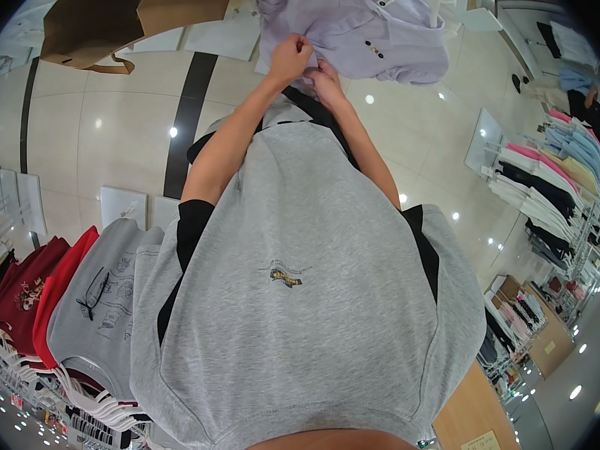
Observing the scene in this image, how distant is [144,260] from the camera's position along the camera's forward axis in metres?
0.284

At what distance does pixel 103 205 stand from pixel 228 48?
1.332m

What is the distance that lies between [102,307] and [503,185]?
2486mm

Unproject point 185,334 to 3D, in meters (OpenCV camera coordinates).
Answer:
(-0.105, 0.101, 0.176)

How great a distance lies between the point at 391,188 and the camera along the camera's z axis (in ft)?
1.354

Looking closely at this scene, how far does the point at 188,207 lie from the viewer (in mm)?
289

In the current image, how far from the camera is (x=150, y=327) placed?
6.81 inches

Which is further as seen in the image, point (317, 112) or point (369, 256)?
point (317, 112)

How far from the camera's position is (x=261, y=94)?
353mm

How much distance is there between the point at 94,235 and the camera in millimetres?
583

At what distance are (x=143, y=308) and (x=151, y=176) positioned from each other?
133.7 centimetres

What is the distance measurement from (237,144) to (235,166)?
0.036m

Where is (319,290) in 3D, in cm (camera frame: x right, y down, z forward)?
(1.7, 5.7, 19.6)

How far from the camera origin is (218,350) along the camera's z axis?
0.529 ft

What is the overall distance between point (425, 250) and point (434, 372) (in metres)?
0.135

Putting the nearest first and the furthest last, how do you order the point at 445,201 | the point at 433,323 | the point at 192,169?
the point at 433,323, the point at 192,169, the point at 445,201

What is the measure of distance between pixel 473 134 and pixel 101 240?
103.68 inches

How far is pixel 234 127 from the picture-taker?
0.337m

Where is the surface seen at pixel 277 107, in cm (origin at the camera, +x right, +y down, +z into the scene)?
(-4.5, -25.1, 44.2)

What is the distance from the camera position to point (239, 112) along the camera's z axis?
34.2 centimetres

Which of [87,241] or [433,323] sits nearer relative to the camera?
[433,323]

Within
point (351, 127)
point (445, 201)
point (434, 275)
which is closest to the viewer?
point (434, 275)

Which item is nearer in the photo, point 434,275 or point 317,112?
point 434,275
